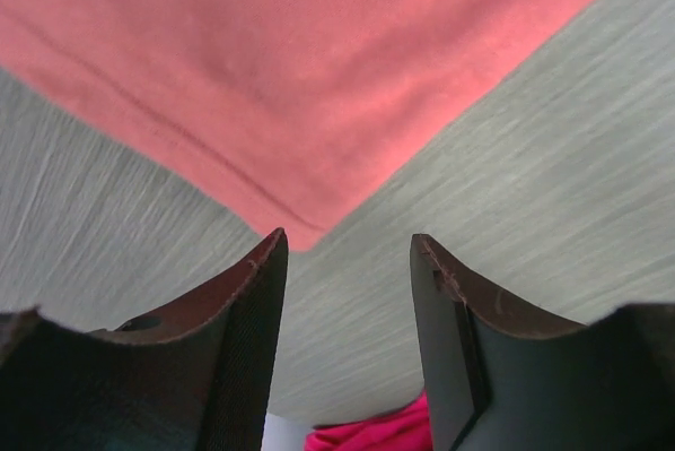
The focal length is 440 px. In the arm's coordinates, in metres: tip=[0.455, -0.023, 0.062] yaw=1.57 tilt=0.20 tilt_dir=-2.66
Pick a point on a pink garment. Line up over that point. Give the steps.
Pink garment: pixel (402, 431)
Going straight down, the gripper lands at: (363, 156)
Gap right in the image ≈ 0.034 m
Gap up in the image ≈ -0.268 m
Image right, in the arm's axes = (cos(yaw), sin(yaw)) = (cos(1.57), sin(1.57)) = (0.001, 1.000)
Image up, in the arm's axes = (-sin(yaw), cos(yaw)) = (-1.000, 0.001)
Move = gap right * image right + gap up * image up = 0.034 * (0.001, 1.000) + (-0.268) * (-1.000, 0.001) = (0.268, 0.034) m
Target = tip + move = (0.455, -0.023) + (0.268, 0.034) = (0.723, 0.011) m
Length of the move = sqrt(0.268^2 + 0.034^2) = 0.270 m
Already lined up (within 0.02 m)? 0.270 >= 0.02, so no
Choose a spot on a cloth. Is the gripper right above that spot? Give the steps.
Cloth: pixel (279, 54)
Going straight down, the gripper lands at: (363, 156)
Gap right in the image ≈ -0.030 m
Gap up in the image ≈ 0.044 m
Image right, in the arm's axes = (cos(yaw), sin(yaw)) = (cos(1.57), sin(1.57)) = (0.001, 1.000)
Image up, in the arm's axes = (-sin(yaw), cos(yaw)) = (-1.000, 0.001)
Move = gap right * image right + gap up * image up = -0.030 * (0.001, 1.000) + 0.044 * (-1.000, 0.001) = (-0.044, -0.030) m
Target = tip + move = (0.455, -0.023) + (-0.044, -0.030) = (0.411, -0.053) m
Length of the move = sqrt((-0.044)^2 + (-0.030)^2) = 0.053 m
Lined up (within 0.02 m)? 0.053 >= 0.02, so no
